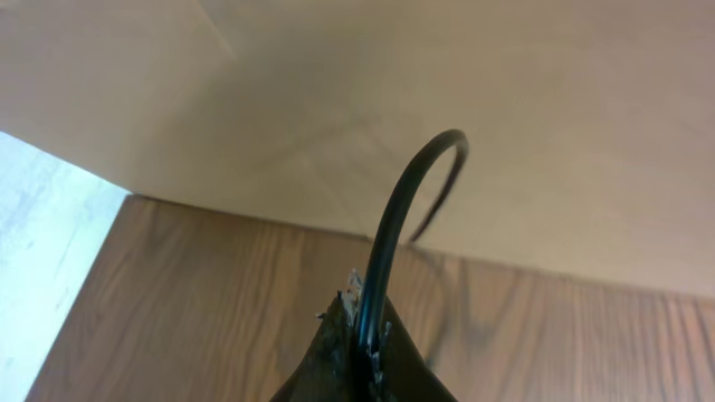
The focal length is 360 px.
The distance between the lens and the spot at 418,329 is 41 centimeters.
Seen from the camera, the spot at 615,225 lies at a depth of 25 centimeters.
Checking the spot at 575,139 against the spot at 49,176, the farther from the camera turns out to be the spot at 49,176.
The distance from the camera to the spot at 343,312 comes out to 9 centimeters.
The straight-line distance between the spot at 494,98 and the spot at 418,329 is 32 centimeters.
A straight line from the spot at 615,225 to the spot at 135,376 would be 56 centimeters long.
